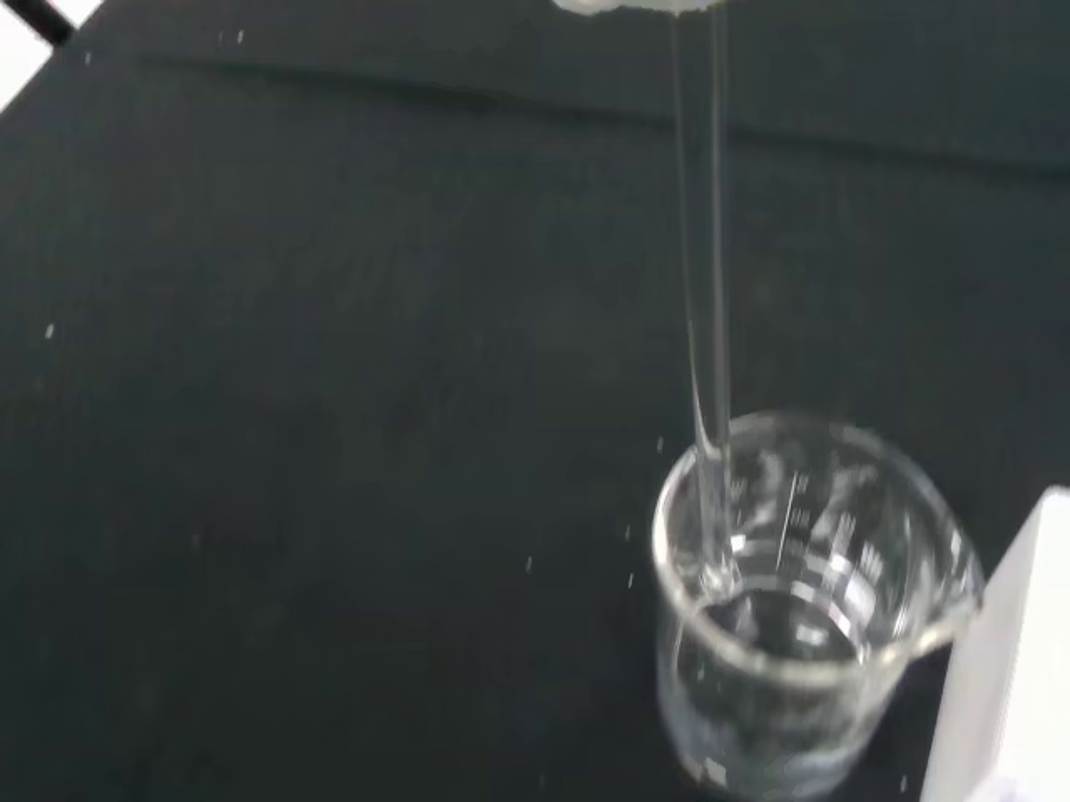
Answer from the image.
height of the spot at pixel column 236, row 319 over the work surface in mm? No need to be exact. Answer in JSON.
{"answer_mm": 0}

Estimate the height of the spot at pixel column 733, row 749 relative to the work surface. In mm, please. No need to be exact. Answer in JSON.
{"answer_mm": 32}

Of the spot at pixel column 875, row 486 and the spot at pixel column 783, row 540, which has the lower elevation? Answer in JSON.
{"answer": "spot at pixel column 783, row 540"}

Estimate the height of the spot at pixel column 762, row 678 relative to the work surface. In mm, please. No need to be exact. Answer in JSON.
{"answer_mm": 84}

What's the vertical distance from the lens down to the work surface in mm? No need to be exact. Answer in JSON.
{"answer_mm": 311}

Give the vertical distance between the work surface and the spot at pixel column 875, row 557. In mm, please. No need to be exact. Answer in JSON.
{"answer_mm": 58}

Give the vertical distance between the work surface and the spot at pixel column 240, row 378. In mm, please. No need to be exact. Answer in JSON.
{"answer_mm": 0}

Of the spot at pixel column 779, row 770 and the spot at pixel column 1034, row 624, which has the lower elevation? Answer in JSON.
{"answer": "spot at pixel column 779, row 770"}

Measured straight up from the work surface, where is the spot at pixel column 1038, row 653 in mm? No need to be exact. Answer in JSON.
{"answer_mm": 80}

